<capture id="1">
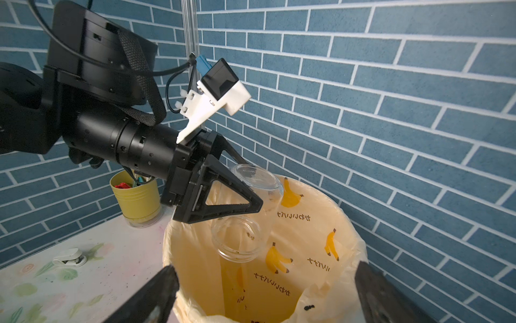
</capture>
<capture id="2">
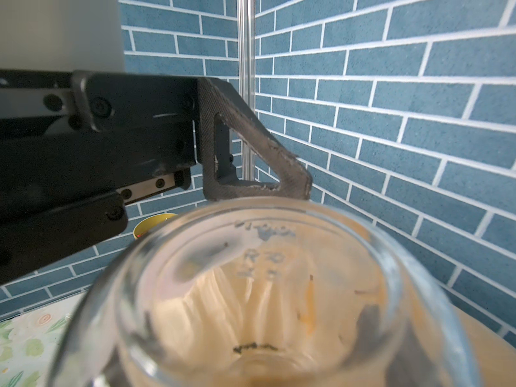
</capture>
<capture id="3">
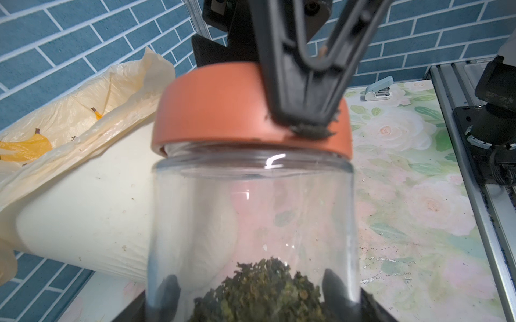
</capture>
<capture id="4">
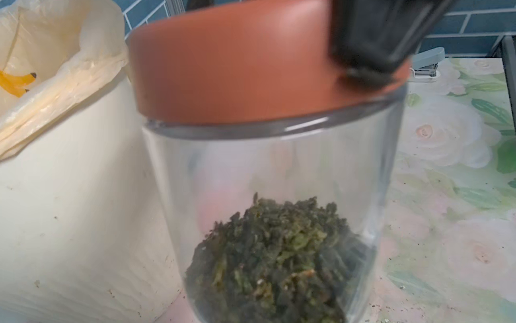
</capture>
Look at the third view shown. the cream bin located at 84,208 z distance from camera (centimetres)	14.4
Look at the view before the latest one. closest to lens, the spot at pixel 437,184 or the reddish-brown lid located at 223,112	reddish-brown lid located at 223,112
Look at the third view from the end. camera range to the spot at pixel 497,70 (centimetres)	24.8
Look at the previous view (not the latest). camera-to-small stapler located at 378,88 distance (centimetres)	50.1
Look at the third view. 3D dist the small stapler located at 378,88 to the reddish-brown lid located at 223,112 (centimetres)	60.9
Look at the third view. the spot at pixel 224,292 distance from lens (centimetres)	5.2
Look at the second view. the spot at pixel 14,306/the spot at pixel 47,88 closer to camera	spot at pixel 47,88
